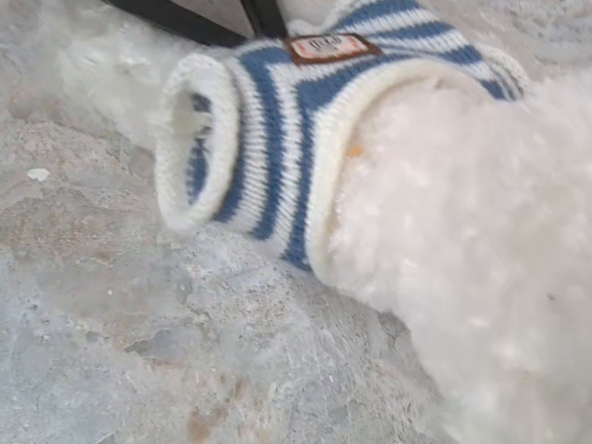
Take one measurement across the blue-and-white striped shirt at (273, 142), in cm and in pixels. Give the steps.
Real span ≈ 12.4 cm
Opposite edges: (171, 227), (431, 12)
Apparent span = √((431 − 171)² + (227 − 12)²) = 337 px
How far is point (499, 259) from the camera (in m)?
0.16
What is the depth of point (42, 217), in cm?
27.3
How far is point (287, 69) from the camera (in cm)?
19.1
